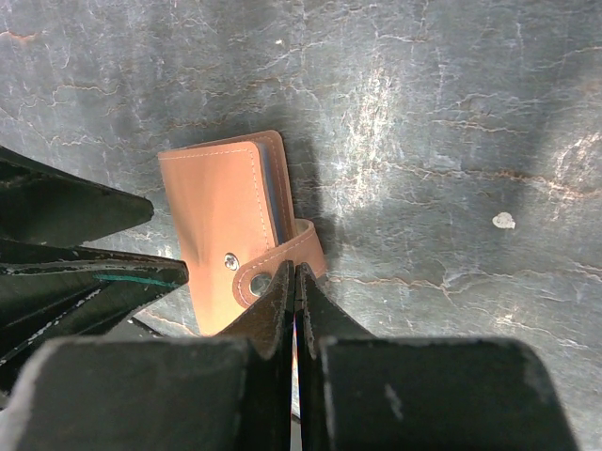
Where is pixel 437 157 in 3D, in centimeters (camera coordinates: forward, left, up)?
(13.6, -5.1, 2.6)

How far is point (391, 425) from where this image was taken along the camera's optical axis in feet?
0.099

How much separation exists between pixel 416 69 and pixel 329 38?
3.6 centimetres

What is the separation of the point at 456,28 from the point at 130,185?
0.195 meters

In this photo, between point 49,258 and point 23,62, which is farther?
point 23,62

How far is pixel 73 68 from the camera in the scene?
222mm

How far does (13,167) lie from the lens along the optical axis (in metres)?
0.162

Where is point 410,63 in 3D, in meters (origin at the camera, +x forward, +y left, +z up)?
(0.131, -0.040, 0.058)

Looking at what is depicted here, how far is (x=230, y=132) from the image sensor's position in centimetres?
17.8

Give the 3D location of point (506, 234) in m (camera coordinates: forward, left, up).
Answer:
(0.132, -0.075, -0.003)

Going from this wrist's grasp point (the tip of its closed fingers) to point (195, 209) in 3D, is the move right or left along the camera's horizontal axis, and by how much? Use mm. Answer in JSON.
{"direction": "left", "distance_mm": 47}

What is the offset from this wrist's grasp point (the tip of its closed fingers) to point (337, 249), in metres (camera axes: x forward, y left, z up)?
(0.020, -0.019, 0.007)

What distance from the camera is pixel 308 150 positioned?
16.1 centimetres

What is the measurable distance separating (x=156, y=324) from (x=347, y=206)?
0.180 metres

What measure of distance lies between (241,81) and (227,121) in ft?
0.068

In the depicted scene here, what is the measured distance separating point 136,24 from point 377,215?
0.511 feet

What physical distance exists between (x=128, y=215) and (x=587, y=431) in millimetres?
232

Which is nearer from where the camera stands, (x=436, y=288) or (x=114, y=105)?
(x=436, y=288)

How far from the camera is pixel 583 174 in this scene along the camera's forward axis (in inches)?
4.57

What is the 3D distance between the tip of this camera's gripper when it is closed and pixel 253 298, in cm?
2.1

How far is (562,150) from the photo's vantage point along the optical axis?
0.117 metres

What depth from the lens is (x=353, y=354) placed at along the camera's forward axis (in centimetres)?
3.4

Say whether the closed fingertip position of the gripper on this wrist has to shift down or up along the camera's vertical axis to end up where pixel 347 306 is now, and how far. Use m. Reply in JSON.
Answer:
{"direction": "down", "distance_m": 0.021}

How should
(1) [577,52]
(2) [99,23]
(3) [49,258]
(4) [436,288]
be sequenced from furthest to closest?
(2) [99,23], (4) [436,288], (3) [49,258], (1) [577,52]

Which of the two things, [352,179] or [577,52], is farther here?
[352,179]

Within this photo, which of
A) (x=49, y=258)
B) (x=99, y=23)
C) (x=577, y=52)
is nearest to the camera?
(x=577, y=52)

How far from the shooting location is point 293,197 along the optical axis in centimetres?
17.3
